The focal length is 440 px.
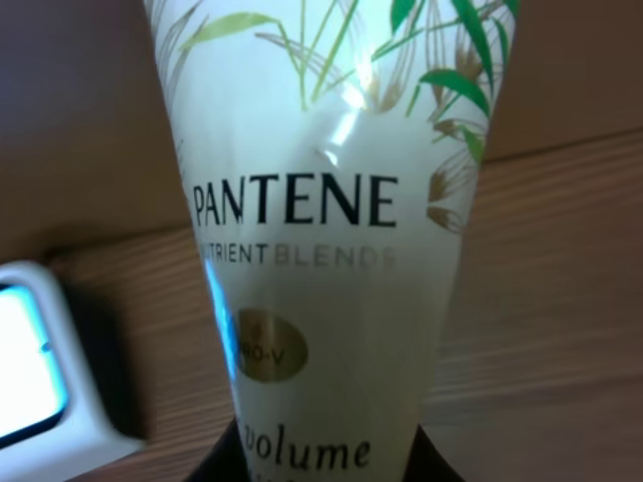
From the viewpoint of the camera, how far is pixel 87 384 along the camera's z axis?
0.771 feet

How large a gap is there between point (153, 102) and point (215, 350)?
0.536ft

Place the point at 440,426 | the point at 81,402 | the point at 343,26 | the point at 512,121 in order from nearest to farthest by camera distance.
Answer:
the point at 343,26
the point at 81,402
the point at 440,426
the point at 512,121

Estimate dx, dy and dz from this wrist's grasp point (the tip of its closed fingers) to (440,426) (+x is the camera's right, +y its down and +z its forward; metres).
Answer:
(0.072, 0.080, 0.171)

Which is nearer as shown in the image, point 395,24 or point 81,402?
point 395,24

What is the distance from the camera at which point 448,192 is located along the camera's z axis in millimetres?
66

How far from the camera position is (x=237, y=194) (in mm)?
66

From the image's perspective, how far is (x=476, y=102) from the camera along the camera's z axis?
0.07 m

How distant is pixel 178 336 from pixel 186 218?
8.6cm

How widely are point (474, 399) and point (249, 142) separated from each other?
257 millimetres

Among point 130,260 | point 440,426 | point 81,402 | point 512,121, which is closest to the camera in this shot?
point 81,402

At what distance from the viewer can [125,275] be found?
32.0 centimetres

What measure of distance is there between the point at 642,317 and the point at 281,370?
303 millimetres

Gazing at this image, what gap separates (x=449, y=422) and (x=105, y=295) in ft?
0.82

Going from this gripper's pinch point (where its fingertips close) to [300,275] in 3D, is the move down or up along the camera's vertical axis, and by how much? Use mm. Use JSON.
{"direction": "up", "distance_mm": 30}

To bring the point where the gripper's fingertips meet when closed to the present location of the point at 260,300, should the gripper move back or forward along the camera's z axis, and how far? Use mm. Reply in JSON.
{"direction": "back", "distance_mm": 31}

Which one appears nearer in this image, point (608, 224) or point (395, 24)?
point (395, 24)

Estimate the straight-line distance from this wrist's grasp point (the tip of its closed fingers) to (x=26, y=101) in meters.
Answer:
0.21

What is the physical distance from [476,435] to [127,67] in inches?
10.91

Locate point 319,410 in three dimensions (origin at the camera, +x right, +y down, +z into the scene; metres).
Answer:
(0.000, 0.024, 0.062)

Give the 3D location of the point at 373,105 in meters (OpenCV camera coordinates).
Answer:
(0.007, -0.020, 0.063)

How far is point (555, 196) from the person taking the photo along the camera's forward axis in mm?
310

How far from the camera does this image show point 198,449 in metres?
0.28

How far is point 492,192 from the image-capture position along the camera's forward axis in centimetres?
31.5

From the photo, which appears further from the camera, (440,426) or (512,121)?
(512,121)

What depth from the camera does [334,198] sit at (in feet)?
0.21

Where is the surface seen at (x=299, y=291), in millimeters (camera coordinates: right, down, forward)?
(-3, 7, 63)
